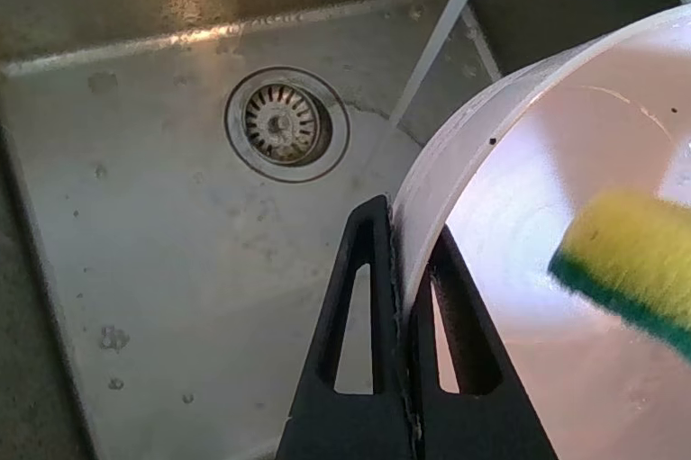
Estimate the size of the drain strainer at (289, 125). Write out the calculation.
Actual span ≈ 11.4 cm
Opposite edges: (226, 125), (347, 125)
Span in the image = 347 - 226 = 121 px
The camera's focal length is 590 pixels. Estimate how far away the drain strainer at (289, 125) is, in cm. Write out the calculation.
Depth = focal length * actual span / span in the image = 590 * 11.4 / 121 = 55.6 cm
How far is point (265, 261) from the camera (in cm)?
50.6
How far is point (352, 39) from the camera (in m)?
0.59
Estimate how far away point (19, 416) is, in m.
0.30
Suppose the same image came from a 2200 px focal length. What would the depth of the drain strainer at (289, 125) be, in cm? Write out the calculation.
Depth = focal length * actual span / span in the image = 2200 * 11.4 / 121 = 207.3 cm
